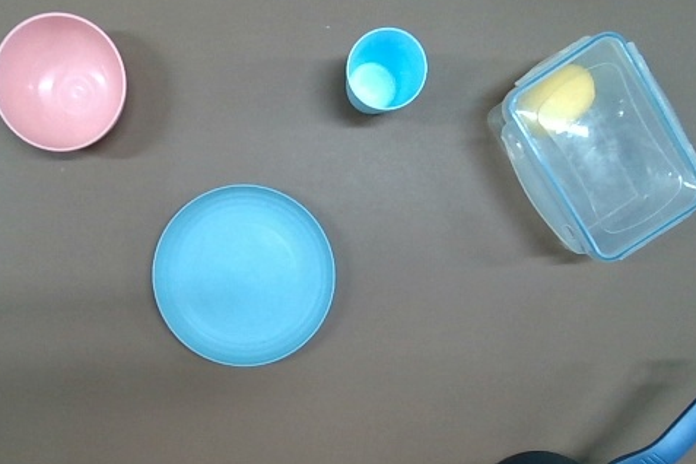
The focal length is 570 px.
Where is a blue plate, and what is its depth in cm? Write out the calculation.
Pixel: (245, 275)
Edges: (162, 235), (326, 316)
Size in pixels = sqrt((326 - 162)^2 + (316 - 235)^2) = 183 px
Actual size ≈ 20.1 cm
Depth = focal length * actual size / size in pixels = 570 * 20.1 / 183 = 62.6 cm
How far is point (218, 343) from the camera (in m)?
0.638
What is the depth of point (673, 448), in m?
0.570
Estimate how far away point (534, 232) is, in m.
0.632
